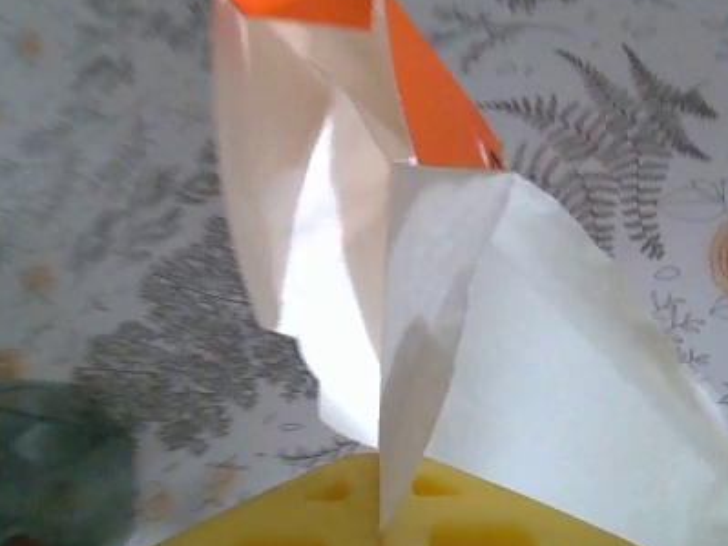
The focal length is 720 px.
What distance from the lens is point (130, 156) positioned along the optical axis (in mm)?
338

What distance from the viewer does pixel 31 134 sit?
35.4 cm

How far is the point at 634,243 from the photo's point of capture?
0.28 metres

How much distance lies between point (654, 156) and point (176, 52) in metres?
0.23

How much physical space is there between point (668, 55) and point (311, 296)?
7.61 inches

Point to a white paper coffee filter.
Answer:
(584, 382)

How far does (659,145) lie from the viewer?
28.4 centimetres

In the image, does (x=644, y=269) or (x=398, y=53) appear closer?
(x=398, y=53)

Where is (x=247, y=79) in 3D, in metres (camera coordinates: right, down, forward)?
(-0.032, -0.053, 0.193)

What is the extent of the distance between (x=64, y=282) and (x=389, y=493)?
0.946 feet

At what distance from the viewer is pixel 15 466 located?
0.772ft

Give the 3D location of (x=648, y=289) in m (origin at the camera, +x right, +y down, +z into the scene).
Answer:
(0.109, 0.006, 0.272)

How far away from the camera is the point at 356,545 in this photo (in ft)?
0.23

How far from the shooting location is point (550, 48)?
12.01 inches

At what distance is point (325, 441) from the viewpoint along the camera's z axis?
0.935 ft

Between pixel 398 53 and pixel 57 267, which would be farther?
pixel 57 267

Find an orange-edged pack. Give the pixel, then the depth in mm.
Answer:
(329, 90), 187 mm

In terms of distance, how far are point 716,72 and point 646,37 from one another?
0.03m

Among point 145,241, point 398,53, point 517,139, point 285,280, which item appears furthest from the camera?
point 145,241
